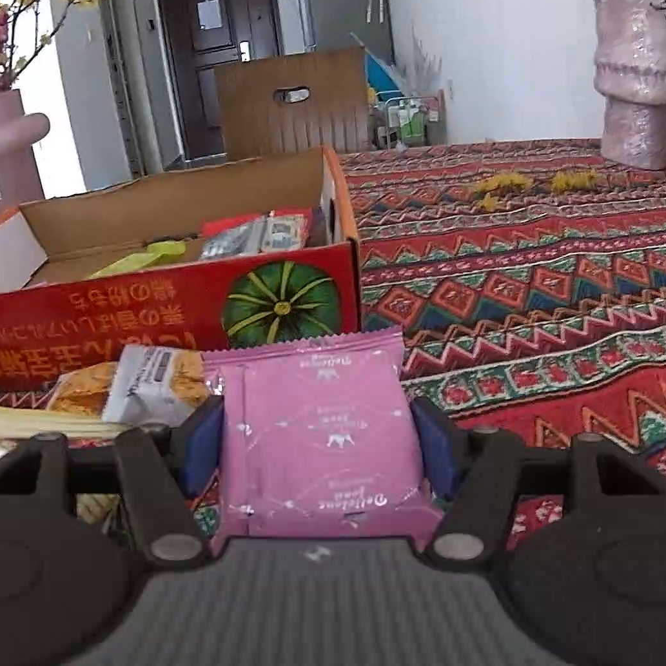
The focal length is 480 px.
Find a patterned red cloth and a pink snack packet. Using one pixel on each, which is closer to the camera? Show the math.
Patterned red cloth: pixel (577, 293), depth ≈ 28.2 cm
Pink snack packet: pixel (319, 434), depth ≈ 12.1 cm
Compare the depths: 12.1 < 28.2
Closer: pink snack packet
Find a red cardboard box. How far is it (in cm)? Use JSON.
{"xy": [164, 309], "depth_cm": 22.7}
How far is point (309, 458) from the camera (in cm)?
11.5
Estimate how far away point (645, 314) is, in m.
0.250
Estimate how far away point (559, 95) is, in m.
0.971
